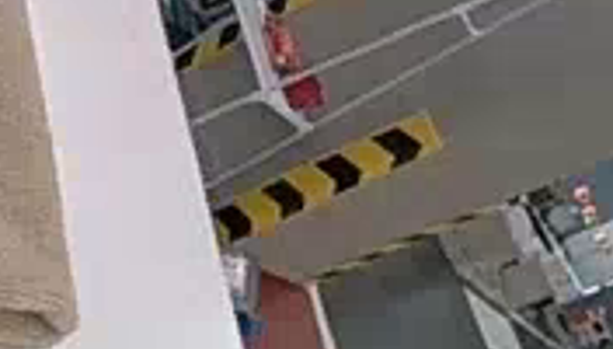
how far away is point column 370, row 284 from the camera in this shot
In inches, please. 165.3 in
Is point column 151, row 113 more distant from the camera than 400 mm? Yes
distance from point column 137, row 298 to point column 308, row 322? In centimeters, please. 271.2 cm
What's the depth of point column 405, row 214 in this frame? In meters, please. 2.707 m
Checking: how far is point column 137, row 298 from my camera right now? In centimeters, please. 40.3 cm
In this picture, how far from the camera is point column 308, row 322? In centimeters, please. 306.4 cm
